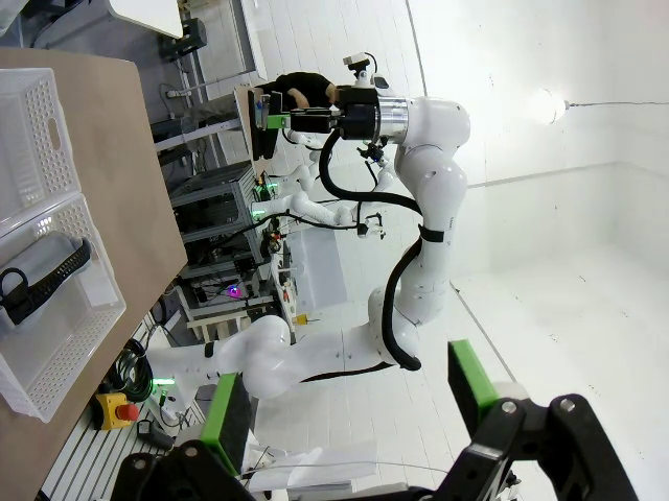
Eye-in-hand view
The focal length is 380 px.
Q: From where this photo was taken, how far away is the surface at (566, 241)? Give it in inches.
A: Around 152.4 inches
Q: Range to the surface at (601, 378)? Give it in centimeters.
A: Around 221.5 centimeters
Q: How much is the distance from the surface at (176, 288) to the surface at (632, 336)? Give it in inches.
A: Around 146.6 inches
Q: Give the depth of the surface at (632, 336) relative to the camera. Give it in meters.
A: Around 2.415 meters
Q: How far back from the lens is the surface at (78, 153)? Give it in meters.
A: Around 0.582 meters
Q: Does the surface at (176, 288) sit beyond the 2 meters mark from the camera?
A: Yes
